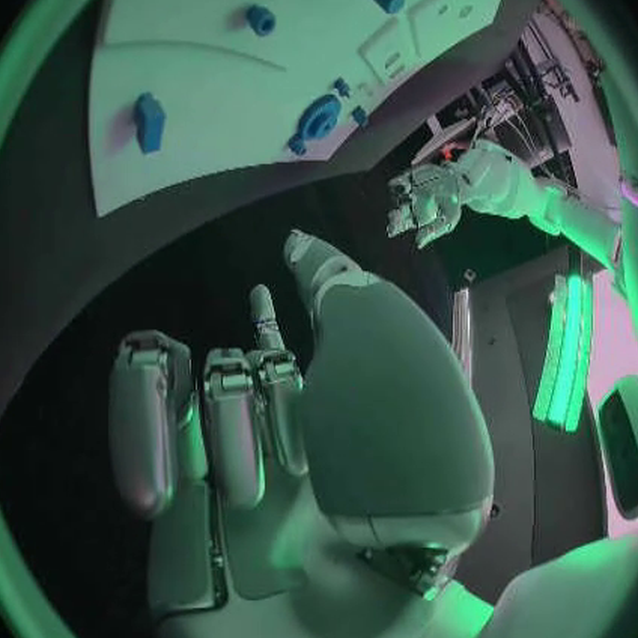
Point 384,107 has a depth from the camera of 11.6 in.
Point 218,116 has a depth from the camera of 4.9 in.
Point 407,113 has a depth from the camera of 14.9 in.
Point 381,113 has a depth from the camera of 12.4 in.
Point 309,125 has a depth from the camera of 8.2 in.
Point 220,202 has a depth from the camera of 10.0 in.
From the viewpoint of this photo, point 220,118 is 5.0 in away.
